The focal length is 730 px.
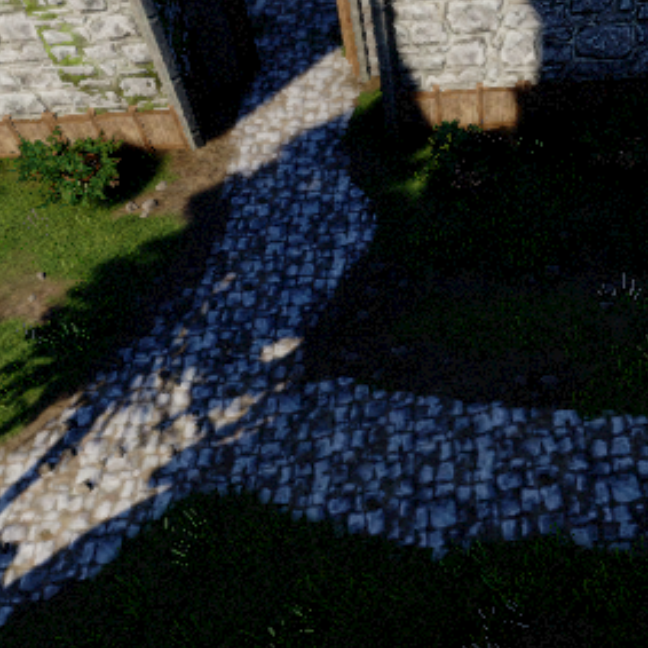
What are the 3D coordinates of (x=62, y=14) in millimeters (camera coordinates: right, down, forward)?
(-5278, -6332, 17924)

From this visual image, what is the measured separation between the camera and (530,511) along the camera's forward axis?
10.5m

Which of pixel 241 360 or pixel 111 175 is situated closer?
pixel 241 360

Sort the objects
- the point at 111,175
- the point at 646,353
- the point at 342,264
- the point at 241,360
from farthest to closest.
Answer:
the point at 111,175
the point at 342,264
the point at 241,360
the point at 646,353

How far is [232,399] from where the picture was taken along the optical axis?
46.4ft

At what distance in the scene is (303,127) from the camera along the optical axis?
19.7m

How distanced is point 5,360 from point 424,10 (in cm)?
1135

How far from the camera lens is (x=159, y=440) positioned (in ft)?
45.3

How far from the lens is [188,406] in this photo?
14.2 metres

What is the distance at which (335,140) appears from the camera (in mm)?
19136

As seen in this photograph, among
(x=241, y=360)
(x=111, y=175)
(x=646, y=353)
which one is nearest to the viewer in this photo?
(x=646, y=353)

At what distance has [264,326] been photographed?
15285mm

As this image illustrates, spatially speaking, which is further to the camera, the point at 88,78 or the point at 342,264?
the point at 88,78

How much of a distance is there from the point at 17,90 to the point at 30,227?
3.26m

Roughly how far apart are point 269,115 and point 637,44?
30.2 ft

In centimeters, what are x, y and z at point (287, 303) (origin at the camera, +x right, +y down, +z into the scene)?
(-64, -31, 1561)

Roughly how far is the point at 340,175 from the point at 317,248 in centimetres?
250

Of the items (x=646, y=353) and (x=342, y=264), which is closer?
(x=646, y=353)

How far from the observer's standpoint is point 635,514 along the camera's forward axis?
32.2ft

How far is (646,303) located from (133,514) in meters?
9.90

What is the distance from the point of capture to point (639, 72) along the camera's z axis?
56.4 ft

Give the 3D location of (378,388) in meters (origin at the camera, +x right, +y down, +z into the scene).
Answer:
(1.06, 1.23, 13.36)

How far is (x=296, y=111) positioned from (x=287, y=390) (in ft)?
29.9
